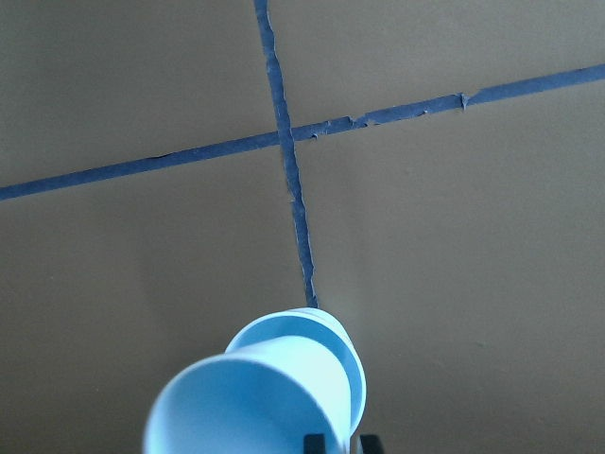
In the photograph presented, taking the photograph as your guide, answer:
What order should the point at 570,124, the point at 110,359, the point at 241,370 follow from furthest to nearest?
1. the point at 110,359
2. the point at 570,124
3. the point at 241,370

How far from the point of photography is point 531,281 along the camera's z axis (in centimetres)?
29.0

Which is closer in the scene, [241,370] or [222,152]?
[241,370]

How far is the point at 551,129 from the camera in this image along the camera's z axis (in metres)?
0.291

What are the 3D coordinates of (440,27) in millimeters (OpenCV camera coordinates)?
(94, -137, 302)

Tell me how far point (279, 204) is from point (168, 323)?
0.119 metres

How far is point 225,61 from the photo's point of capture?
32.0cm

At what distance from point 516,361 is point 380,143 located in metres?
0.172

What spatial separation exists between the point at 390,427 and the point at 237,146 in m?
0.224

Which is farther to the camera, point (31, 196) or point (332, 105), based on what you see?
point (31, 196)

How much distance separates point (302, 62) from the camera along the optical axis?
31.3 cm

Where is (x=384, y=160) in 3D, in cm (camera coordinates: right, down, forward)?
(5.6, -4.5, 30.4)

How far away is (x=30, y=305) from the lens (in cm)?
33.4

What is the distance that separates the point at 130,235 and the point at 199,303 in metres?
0.072

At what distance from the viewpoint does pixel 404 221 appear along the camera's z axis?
301mm

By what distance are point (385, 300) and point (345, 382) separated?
0.085 meters

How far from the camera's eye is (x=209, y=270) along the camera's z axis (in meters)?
0.317

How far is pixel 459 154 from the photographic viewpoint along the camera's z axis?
29.8cm

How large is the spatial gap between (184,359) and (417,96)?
250 millimetres

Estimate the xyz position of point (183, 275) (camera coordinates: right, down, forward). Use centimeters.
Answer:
(-8.8, 3.7, 31.9)

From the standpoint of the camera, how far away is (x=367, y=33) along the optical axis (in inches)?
12.14

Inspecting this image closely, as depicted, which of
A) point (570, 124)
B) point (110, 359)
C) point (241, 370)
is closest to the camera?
point (241, 370)

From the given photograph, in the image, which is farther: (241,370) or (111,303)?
(111,303)
